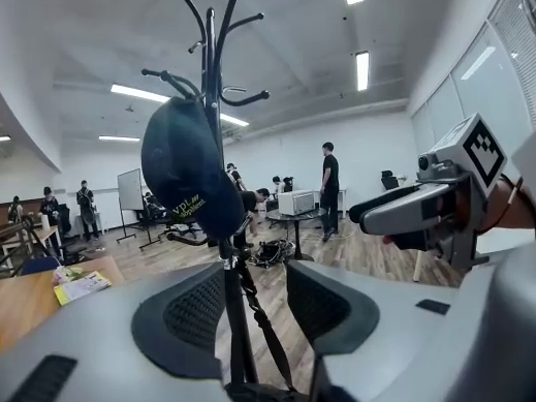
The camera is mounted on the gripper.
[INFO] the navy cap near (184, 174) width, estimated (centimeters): 12.4
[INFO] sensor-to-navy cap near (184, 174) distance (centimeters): 23.3
